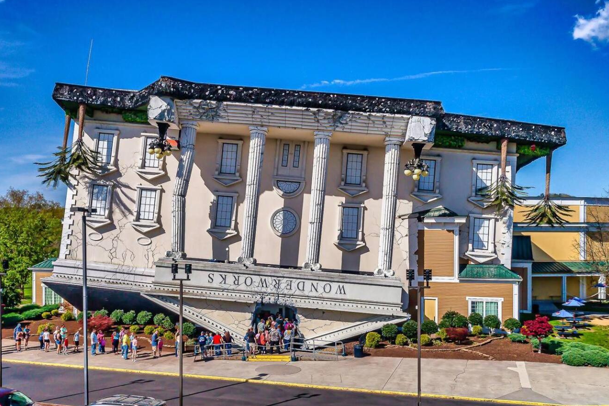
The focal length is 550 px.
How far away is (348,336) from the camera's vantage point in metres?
35.3

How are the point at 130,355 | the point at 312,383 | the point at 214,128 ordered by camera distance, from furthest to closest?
the point at 214,128 > the point at 130,355 > the point at 312,383

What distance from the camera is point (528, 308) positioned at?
44735 mm

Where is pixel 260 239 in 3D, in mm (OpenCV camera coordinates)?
(-3359, 2771, 42110)

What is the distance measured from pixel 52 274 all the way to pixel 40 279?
7197mm

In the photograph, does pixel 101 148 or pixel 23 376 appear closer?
pixel 23 376

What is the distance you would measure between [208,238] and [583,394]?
2675cm

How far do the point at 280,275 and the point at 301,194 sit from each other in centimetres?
840

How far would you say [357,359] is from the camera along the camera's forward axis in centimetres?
3242

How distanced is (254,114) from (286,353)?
16.2 meters

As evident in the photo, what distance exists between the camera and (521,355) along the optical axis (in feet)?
106

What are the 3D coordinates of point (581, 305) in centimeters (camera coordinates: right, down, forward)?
(2039, 752, 4023)

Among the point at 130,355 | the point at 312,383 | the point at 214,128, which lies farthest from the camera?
the point at 214,128

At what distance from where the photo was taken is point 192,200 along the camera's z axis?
42074 millimetres

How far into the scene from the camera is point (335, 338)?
3524cm

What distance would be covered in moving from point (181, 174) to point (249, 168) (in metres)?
4.67

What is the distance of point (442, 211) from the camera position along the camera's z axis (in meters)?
40.9

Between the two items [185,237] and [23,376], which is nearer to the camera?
[23,376]

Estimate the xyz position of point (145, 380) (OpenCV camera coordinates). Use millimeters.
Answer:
(-7937, 8878, 27673)

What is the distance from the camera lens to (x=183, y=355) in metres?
33.2

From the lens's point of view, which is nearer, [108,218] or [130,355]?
[130,355]

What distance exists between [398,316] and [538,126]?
1874cm

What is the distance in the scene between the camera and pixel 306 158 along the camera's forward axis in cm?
4215
